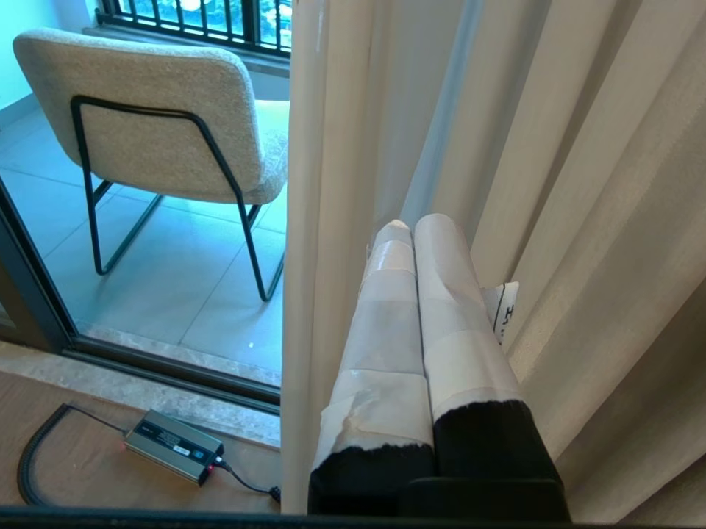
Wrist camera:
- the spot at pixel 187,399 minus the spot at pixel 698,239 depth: 0.98 m
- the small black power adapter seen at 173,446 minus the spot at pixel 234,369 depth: -0.28 m
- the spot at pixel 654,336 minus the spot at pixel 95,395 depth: -0.88 m
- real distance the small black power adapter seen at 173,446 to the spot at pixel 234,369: 0.32 m
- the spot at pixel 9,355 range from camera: 1.39 m
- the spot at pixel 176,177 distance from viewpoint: 1.37 m
